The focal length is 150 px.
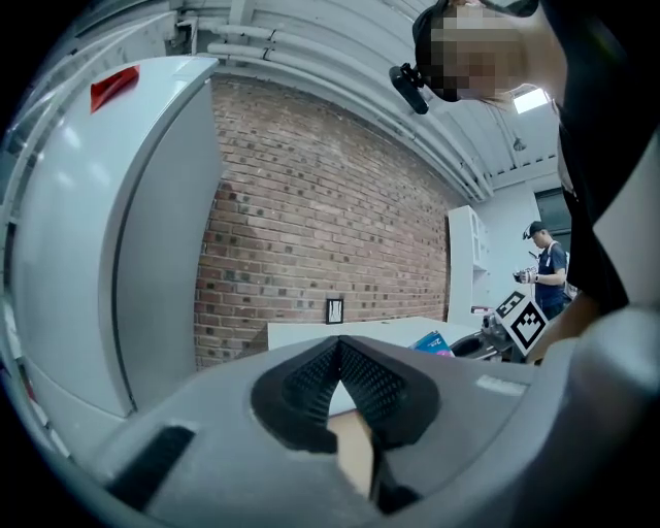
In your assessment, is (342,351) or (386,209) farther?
(386,209)

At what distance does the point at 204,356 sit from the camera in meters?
0.584

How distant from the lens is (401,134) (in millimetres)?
1352

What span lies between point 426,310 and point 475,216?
1.323 metres

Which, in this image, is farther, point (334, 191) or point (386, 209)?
point (386, 209)

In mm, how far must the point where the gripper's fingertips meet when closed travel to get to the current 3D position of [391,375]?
55

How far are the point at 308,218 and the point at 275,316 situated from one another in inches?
23.02

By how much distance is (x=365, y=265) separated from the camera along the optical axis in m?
1.050

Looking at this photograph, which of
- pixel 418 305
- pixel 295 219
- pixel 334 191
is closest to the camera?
pixel 295 219

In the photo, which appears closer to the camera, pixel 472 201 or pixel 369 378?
pixel 369 378

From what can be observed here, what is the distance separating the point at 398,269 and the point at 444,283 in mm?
829

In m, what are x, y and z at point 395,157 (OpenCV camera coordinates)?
(0.599, -1.032, 1.325)

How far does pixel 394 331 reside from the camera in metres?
0.841

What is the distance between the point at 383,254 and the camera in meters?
1.130

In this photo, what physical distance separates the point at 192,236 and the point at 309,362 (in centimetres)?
70.1

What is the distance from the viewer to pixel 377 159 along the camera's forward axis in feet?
3.951

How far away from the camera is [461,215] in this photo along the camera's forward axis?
1.436m

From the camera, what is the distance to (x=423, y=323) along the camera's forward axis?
103.1cm

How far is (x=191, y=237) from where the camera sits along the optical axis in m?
0.473

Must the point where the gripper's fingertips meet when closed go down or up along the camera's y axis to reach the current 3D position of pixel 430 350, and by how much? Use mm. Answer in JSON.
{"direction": "down", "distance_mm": 96}

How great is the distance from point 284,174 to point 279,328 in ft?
2.837

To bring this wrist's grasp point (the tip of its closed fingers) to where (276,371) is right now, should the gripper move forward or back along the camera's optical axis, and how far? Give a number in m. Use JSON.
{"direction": "back", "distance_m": 0.052}

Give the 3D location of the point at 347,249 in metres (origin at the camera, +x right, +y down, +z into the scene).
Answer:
(0.076, -0.075, 0.993)

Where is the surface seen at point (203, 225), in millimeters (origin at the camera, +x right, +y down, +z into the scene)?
(-599, -161, 574)

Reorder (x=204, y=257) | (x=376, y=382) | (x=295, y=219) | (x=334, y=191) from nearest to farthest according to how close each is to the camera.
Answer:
(x=376, y=382), (x=204, y=257), (x=295, y=219), (x=334, y=191)

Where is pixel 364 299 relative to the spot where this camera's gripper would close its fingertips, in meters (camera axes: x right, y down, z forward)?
(0.191, 0.213, 0.918)

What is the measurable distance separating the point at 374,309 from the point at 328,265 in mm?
476
